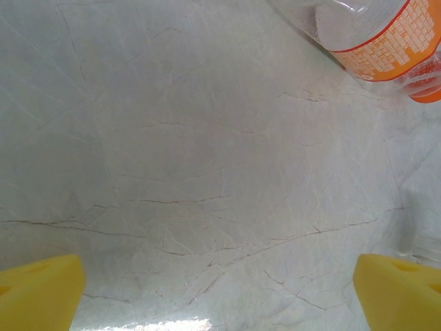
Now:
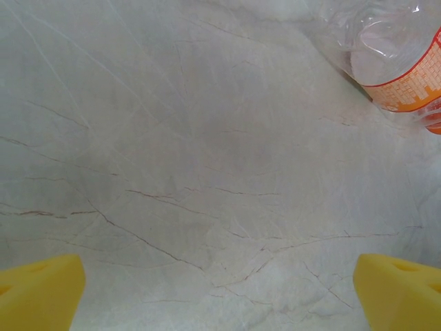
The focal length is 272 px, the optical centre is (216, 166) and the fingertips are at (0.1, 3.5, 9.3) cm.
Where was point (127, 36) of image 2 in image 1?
out of view
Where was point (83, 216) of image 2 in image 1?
out of view
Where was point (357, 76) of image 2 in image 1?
[322, 40]
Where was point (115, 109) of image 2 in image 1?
out of view
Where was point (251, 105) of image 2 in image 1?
[184, 87]
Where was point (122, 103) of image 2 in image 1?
out of view
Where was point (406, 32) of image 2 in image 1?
out of view
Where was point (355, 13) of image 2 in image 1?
out of view
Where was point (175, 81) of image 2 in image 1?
[65, 62]
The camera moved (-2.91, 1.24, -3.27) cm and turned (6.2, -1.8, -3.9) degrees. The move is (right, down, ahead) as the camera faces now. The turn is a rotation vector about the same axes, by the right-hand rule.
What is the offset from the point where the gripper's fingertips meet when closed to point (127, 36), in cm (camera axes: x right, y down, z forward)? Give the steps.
In image 1: out of view, so can't triangulate
Depth by eye ≈ 12.6 cm
Right of the camera = (x - centre x) * depth / focal length = (127 - 216) * 12.6 / 272 = -4.1 cm
Down from the camera = (y - centre y) * depth / focal length = (36 - 166) * 12.6 / 272 = -6.0 cm
From the fingertips = (right, down, depth) - fingertips = (-4.1, -6.0, 12.6) - (0.1, 3.5, 9.3) = (-4.2, -9.5, 3.3) cm
Between the fingers? no
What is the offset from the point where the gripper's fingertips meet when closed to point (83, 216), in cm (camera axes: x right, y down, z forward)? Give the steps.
In image 1: out of view, so can't triangulate
Depth by eye ≈ 11.3 cm
Right of the camera = (x - centre x) * depth / focal length = (83 - 216) * 11.3 / 272 = -5.5 cm
Down from the camera = (y - centre y) * depth / focal length = (216 - 166) * 11.3 / 272 = 2.1 cm
From the fingertips = (right, down, depth) - fingertips = (-5.5, 2.1, 11.3) - (0.1, 3.5, 9.3) = (-5.6, -1.4, 2.0) cm
Between the fingers? no
